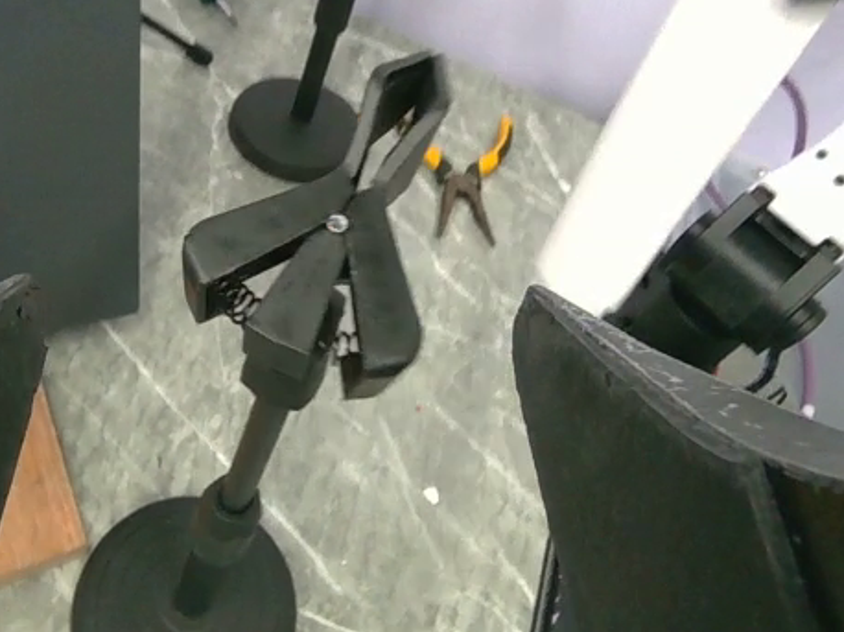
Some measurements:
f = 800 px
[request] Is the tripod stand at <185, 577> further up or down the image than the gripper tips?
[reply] Down
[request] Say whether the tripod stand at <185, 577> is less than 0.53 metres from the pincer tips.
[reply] Yep
